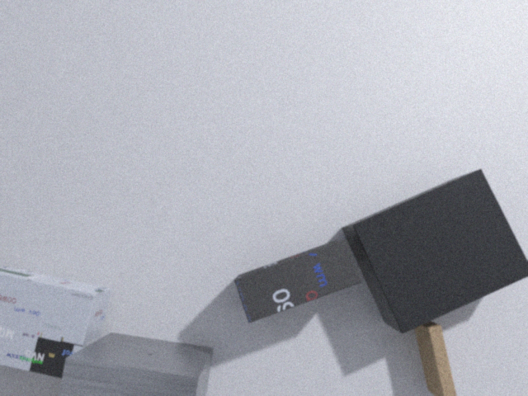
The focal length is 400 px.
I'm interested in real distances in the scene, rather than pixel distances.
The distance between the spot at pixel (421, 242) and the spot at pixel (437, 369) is 105 millimetres.
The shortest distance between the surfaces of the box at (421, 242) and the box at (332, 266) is 11 millimetres.
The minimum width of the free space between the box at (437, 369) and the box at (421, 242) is 8 millimetres.
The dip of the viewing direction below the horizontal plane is 83°.
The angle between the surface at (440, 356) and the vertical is 89°.
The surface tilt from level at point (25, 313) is 0°.
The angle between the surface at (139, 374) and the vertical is 90°.
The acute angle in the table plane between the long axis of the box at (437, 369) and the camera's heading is 11°.
